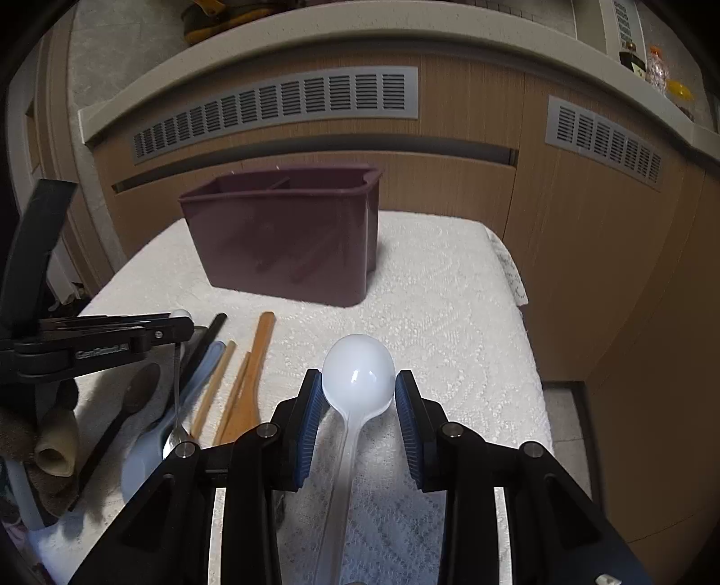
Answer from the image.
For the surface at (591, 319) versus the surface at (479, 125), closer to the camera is the surface at (479, 125).
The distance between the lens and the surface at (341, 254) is 21 centimetres.
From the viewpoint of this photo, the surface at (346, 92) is 30 centimetres away.
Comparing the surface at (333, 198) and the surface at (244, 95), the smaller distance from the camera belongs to the surface at (333, 198).
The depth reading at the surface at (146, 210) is 49 centimetres.
